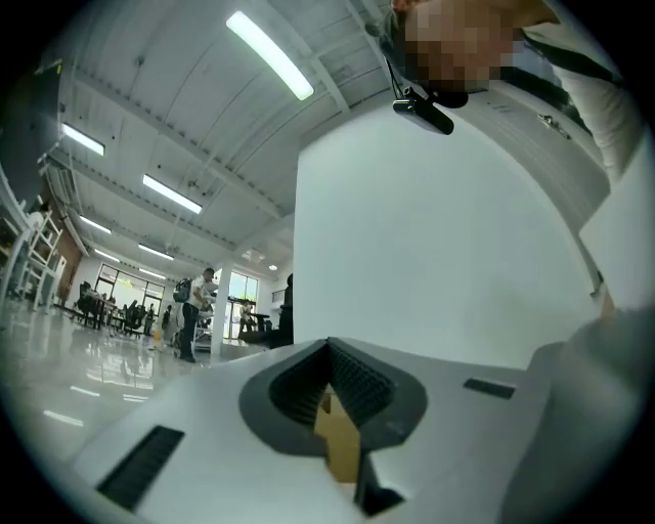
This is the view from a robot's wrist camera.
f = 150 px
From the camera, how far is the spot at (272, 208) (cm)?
Approximately 302.4 cm.
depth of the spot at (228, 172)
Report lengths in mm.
About 2205 mm from the camera.
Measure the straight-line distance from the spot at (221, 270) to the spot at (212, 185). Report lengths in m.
~2.757 m
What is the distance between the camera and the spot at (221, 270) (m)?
Somewhere near 4.225 m.
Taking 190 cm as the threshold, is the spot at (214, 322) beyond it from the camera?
Yep
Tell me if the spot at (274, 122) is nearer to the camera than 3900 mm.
Yep
